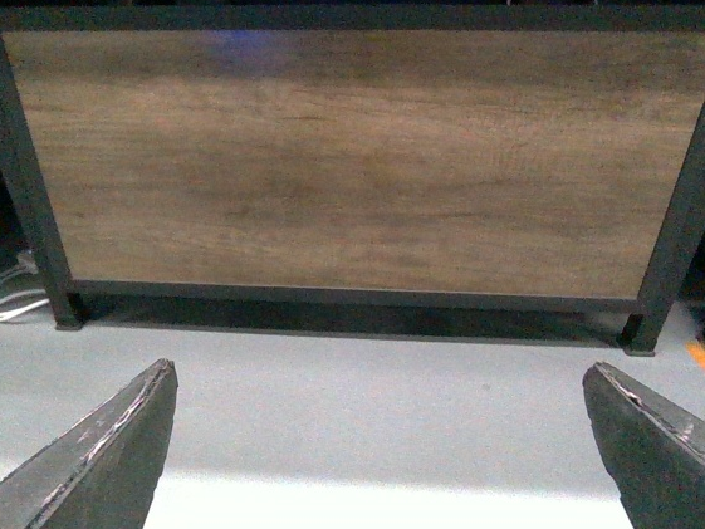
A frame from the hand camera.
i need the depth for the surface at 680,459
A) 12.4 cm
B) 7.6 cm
B

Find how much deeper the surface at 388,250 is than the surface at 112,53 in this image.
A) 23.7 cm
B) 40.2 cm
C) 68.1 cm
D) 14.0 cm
D

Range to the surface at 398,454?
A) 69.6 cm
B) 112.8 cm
A

